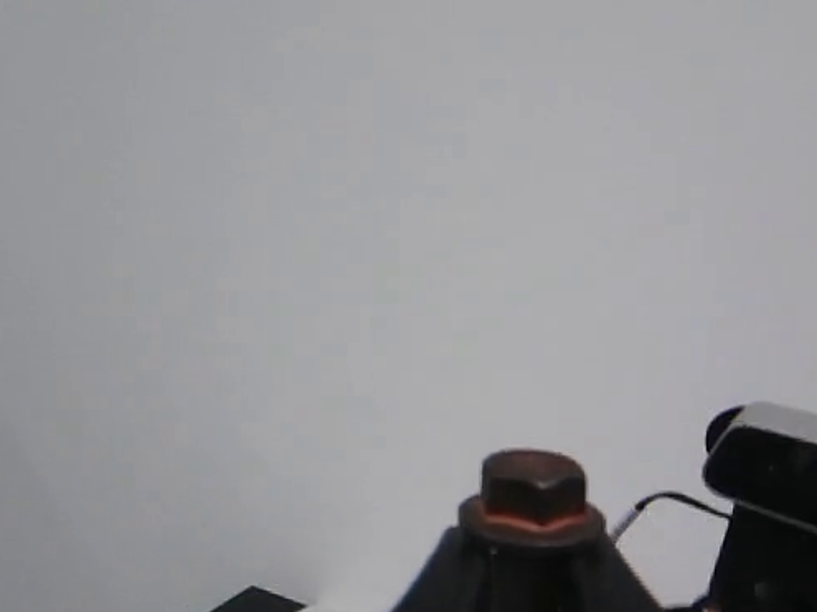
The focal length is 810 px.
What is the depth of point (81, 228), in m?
0.756
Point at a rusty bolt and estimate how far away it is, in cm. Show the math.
Pixel: (535, 487)
Edge pixels: (481, 488), (585, 488)
Size in the image = 585 − 481 = 104 px
Real size ≈ 1.4 cm
Depth = focal length × real size ÷ size in the image = 810 × 1.4 ÷ 104 = 10.9 cm
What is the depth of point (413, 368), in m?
0.685
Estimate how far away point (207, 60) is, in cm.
67.7
